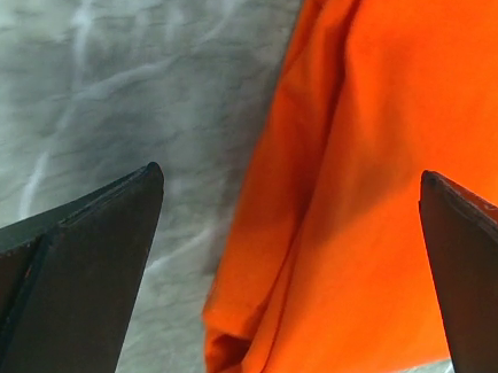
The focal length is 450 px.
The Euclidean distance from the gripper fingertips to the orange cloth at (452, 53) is 7 centimeters.
